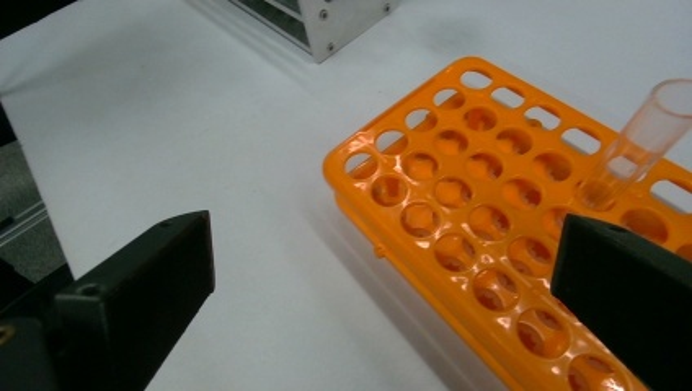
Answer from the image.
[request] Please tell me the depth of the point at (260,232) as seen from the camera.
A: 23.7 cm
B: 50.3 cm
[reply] A
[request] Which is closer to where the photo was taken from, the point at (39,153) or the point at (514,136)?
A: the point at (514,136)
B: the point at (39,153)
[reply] A
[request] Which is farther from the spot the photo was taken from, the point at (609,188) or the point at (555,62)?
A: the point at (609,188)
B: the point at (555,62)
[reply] B
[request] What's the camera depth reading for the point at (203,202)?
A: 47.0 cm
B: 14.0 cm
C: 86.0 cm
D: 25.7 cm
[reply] D
